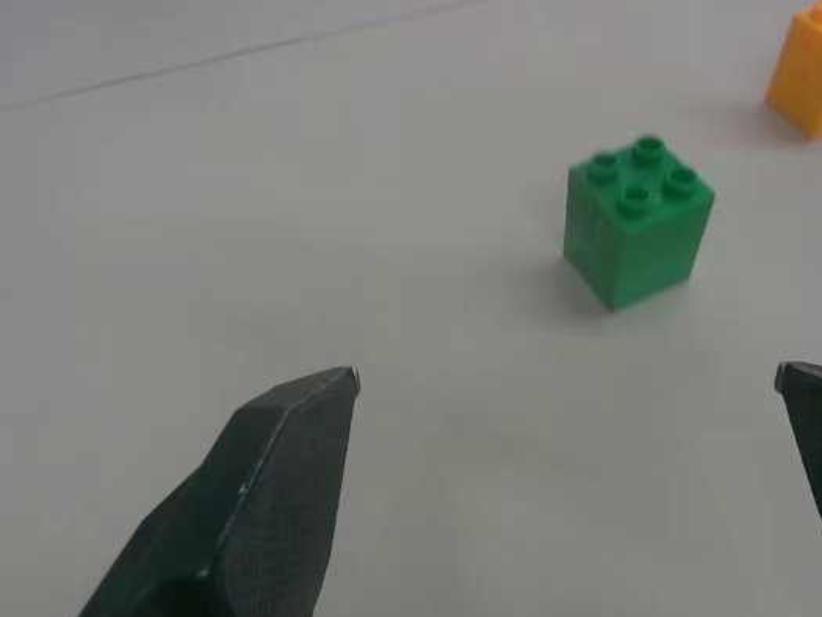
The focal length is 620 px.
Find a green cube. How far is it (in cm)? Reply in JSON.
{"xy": [639, 218], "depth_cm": 16.6}
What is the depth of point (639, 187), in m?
0.168
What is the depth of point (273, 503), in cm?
6.6
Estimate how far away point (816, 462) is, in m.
0.090
